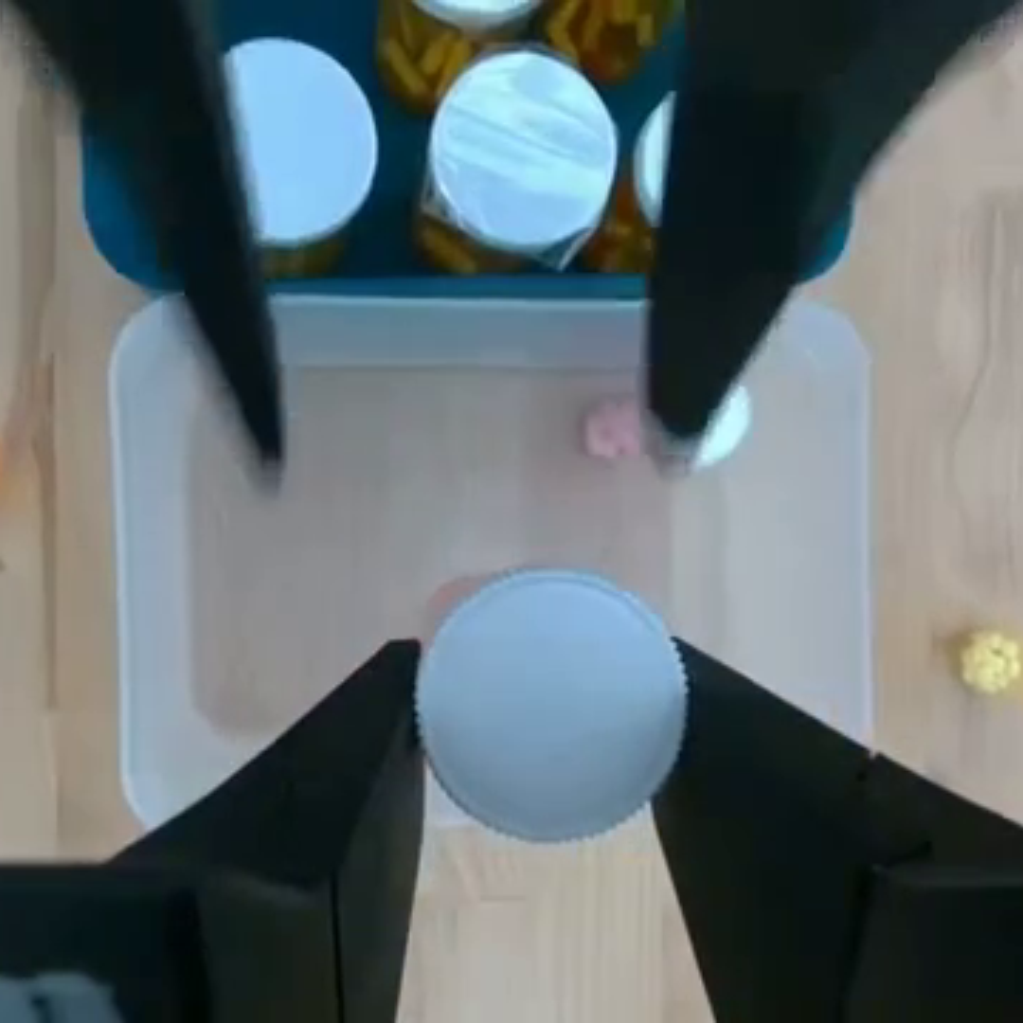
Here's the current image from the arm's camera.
The distance between the camera and the white cap @ (552, 680) comes out to 87 millimeters.
From the image, the width of the white cap @ (552, 680) is estimated at 26 millimeters.
